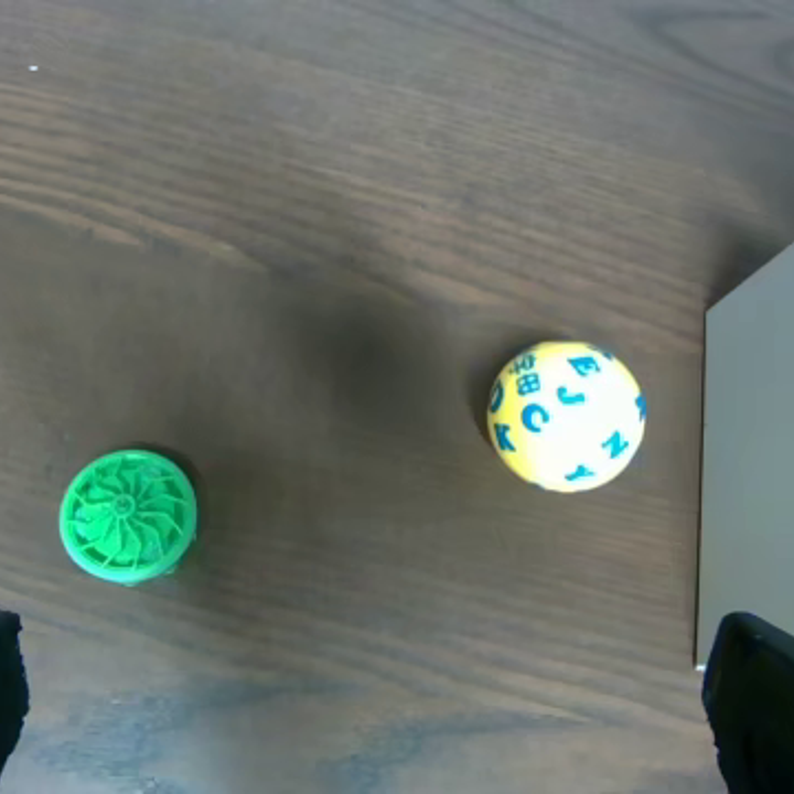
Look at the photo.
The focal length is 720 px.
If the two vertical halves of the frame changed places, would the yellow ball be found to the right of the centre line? No
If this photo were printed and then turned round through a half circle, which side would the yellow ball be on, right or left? Left
